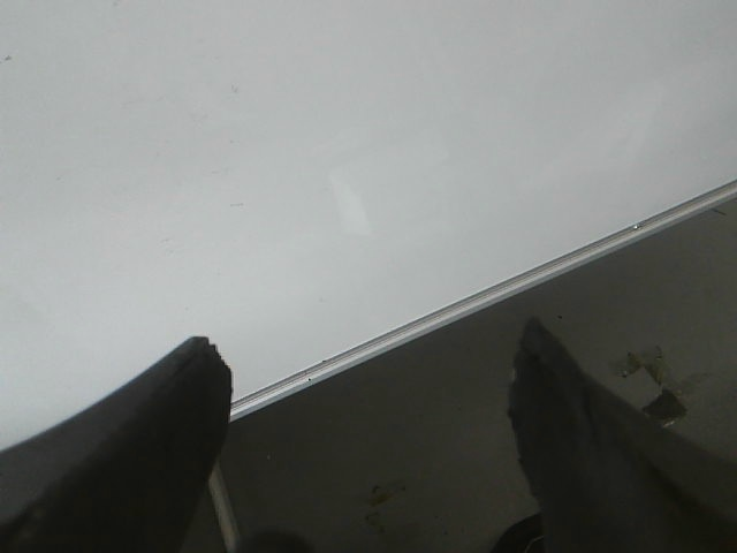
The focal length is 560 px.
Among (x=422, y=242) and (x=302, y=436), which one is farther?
(x=302, y=436)

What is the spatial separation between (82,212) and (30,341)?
101mm

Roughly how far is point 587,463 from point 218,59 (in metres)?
0.265

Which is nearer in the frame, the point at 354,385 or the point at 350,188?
the point at 350,188

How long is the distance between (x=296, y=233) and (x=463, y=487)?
33.26 inches

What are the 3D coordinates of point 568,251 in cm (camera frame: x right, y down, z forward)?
(15.5, 0.1, 44.1)

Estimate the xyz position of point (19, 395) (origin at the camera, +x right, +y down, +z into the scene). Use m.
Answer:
(-0.231, 0.096, 0.376)

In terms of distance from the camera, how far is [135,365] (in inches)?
15.22

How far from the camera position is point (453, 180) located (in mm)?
369

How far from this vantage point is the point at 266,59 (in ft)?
0.970

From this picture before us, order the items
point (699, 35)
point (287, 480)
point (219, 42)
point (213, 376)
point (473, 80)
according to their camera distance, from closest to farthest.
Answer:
point (213, 376) → point (219, 42) → point (473, 80) → point (699, 35) → point (287, 480)

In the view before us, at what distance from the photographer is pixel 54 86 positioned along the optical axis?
0.276 meters

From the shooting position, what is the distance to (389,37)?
306 mm

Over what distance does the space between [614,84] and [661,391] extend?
0.871 metres

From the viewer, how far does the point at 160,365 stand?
3.95 inches

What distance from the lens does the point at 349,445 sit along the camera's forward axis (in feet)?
3.598

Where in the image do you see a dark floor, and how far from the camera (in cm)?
[461, 438], 107.5 cm

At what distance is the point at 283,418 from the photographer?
1.128 m
